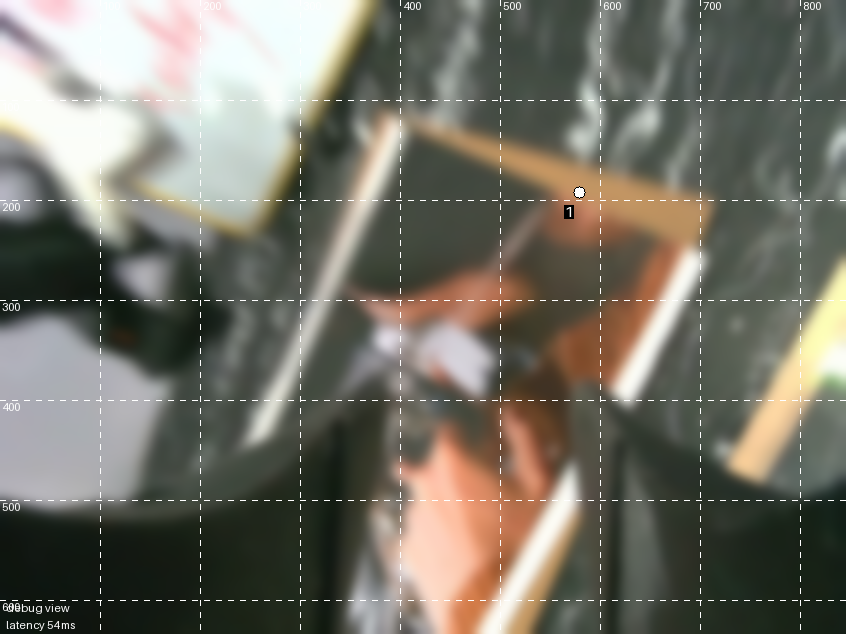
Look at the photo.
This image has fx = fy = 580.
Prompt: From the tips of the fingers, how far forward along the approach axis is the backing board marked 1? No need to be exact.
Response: 9 inches

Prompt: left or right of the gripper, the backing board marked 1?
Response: right

